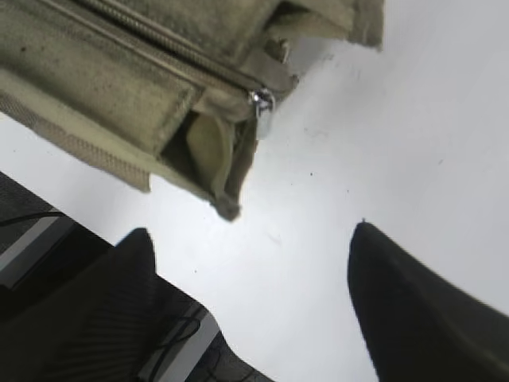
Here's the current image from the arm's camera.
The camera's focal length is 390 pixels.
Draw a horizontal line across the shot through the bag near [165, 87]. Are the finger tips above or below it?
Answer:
below
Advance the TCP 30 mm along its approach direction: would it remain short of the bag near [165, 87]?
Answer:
yes
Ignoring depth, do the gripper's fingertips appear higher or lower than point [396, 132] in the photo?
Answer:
lower
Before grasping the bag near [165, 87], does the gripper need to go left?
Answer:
yes
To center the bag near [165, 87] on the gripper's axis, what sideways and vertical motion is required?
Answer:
32 mm to the left, then 43 mm up
